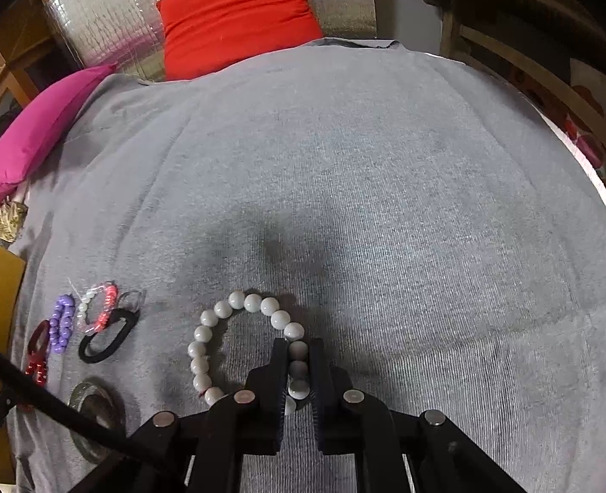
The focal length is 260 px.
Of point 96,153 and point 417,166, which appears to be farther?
point 96,153

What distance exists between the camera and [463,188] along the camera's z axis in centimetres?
15.2

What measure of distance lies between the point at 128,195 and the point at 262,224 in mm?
165

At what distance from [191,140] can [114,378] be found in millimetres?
229

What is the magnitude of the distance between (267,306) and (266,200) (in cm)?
7.5

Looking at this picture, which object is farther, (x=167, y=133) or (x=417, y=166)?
(x=167, y=133)

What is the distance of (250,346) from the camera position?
121 mm

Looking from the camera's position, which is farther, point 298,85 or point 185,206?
point 298,85

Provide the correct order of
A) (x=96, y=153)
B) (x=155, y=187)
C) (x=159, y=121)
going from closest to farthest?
(x=155, y=187), (x=159, y=121), (x=96, y=153)

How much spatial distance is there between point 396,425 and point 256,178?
0.558 ft

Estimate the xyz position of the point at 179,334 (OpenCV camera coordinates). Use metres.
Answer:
(-0.069, 0.048, 0.129)

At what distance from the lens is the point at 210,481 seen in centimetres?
3.6

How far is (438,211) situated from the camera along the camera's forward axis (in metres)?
0.146

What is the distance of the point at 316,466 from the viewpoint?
8.6 centimetres

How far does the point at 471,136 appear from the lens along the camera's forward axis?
179 millimetres

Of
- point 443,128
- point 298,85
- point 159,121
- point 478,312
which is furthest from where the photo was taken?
point 159,121

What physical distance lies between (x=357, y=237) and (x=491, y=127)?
0.636ft

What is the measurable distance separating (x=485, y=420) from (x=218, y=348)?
141 mm

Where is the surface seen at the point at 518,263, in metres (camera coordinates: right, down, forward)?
(0.130, 0.006, 0.118)

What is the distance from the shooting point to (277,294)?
0.134 m

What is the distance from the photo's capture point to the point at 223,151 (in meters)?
0.213

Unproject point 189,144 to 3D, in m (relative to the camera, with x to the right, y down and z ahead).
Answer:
(-0.115, -0.108, 0.238)

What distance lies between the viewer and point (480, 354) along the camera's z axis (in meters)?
0.099
